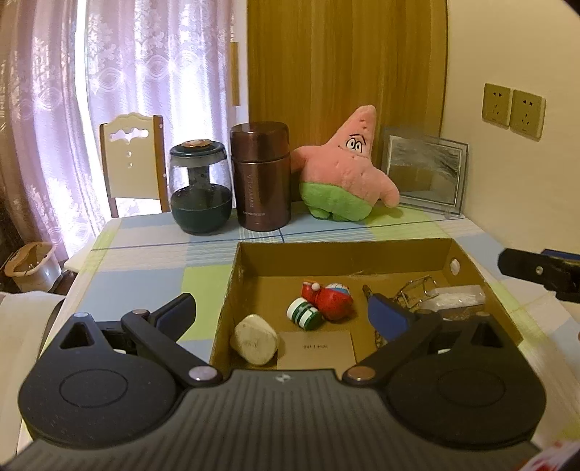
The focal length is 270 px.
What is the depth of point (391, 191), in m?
0.51
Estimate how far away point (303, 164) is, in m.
0.52
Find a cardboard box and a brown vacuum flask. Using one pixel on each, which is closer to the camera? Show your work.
Cardboard box: at (268, 274), depth ≈ 39.8 cm
Brown vacuum flask: at (260, 146), depth ≈ 44.4 cm
Comparison: 39.8 < 44.4
Closer to the camera: cardboard box
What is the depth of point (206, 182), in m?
0.47
